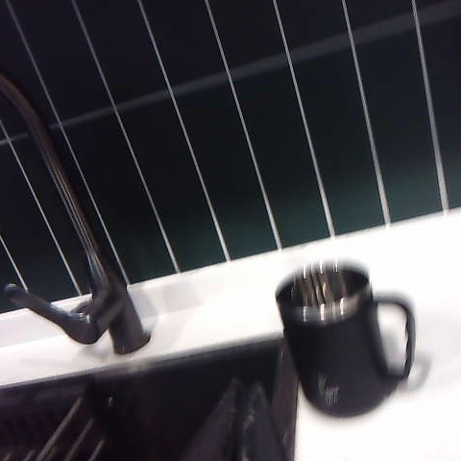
> how wide would u say the mug is
Report lengths in centimeters. Number only.
11.0
> Depth of the mug from the viewer (centimeters)? Number only.
34.6
